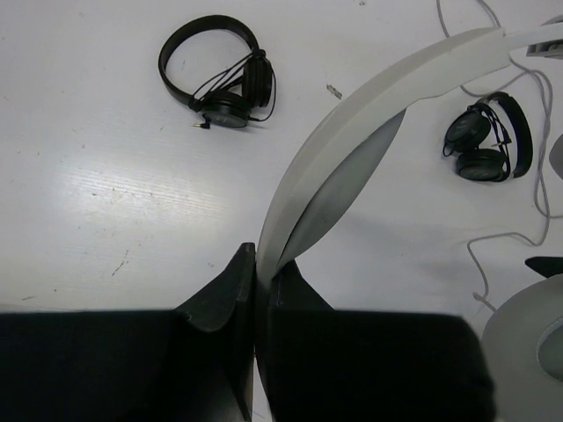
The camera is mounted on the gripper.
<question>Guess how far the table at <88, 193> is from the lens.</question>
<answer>478 millimetres</answer>
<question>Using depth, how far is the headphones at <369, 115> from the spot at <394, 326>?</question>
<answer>63 millimetres</answer>
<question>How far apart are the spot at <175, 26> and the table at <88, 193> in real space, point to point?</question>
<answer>279 millimetres</answer>
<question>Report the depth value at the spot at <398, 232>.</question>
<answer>573 millimetres</answer>
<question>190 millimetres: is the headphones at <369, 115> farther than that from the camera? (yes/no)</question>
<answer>No</answer>
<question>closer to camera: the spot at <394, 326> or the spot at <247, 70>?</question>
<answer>The spot at <394, 326></answer>
